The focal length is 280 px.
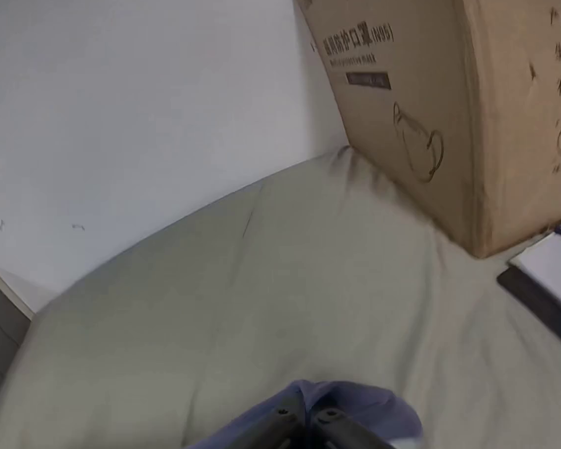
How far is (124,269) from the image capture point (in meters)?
0.744

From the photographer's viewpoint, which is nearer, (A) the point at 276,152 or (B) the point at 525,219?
(B) the point at 525,219

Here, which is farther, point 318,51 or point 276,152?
point 276,152

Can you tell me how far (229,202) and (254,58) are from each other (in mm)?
409

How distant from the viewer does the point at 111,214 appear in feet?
2.788

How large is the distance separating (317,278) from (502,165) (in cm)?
28.2

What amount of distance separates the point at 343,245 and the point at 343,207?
11.7 centimetres

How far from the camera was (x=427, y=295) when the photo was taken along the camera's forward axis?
0.291 m

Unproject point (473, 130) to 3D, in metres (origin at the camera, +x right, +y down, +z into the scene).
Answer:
(0.197, -0.110, 0.242)

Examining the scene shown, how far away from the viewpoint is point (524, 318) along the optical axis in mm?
211

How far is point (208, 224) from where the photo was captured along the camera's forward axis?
2.353 feet

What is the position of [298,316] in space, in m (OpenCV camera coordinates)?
(0.023, 0.116, 0.343)

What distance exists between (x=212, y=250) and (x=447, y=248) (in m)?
0.447

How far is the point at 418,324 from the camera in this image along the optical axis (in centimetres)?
26.5

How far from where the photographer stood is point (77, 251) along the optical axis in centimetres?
88.4

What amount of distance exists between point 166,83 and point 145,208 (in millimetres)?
394

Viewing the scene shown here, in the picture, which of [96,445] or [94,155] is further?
[94,155]

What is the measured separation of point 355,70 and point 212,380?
58.5cm

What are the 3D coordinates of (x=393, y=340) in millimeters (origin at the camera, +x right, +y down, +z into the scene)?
(120, 120, 262)

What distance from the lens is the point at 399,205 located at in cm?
46.5

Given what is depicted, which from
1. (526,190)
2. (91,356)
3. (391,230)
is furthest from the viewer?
(91,356)

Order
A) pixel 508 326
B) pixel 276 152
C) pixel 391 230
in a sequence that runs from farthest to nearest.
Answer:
pixel 276 152 → pixel 391 230 → pixel 508 326

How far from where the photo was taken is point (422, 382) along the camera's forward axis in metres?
0.211
